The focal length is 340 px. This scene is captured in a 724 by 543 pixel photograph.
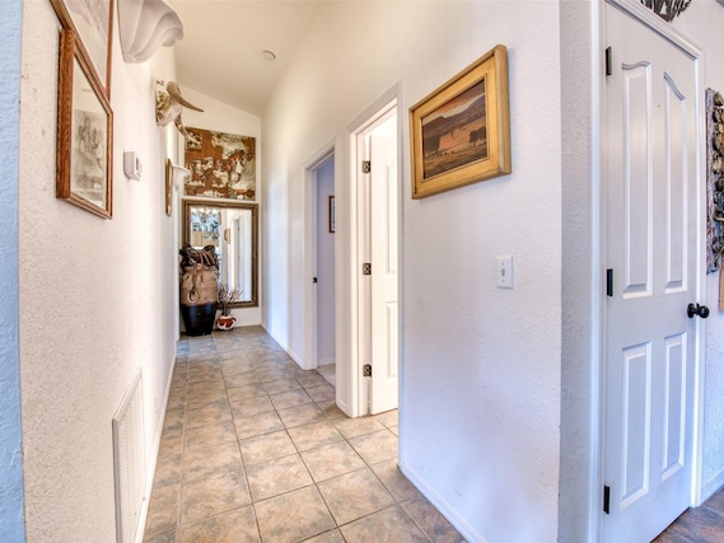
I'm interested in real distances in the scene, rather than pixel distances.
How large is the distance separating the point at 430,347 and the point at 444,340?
0.11m

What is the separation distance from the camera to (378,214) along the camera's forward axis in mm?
2376

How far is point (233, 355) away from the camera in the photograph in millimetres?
3788

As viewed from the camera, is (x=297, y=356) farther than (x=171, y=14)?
Yes

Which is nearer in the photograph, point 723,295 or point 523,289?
point 523,289

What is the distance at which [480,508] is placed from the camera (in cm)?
129

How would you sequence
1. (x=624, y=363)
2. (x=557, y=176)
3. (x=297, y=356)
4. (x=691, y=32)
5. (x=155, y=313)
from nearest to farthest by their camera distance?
(x=557, y=176)
(x=624, y=363)
(x=691, y=32)
(x=155, y=313)
(x=297, y=356)

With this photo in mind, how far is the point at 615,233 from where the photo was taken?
44.8 inches

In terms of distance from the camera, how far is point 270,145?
456cm

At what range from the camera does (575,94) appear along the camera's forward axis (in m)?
1.02

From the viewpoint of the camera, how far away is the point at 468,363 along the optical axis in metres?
1.32

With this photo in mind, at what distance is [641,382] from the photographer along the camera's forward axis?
126 cm

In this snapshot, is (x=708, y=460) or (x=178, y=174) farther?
(x=178, y=174)

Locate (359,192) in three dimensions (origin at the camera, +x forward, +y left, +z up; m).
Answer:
(2.29, 0.02, 0.53)

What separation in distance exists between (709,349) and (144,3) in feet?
8.86

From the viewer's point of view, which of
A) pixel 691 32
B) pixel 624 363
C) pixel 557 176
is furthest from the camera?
pixel 691 32

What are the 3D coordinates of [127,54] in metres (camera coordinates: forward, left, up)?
(1.22, 0.85, 0.79)

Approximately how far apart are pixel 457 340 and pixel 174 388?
2.56 meters

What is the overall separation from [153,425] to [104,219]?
1.32 m

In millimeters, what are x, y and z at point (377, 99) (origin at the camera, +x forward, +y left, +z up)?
(1919, -86, 969)

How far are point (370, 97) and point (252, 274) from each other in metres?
3.84

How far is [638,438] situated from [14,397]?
176 centimetres

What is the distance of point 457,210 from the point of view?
1363 millimetres
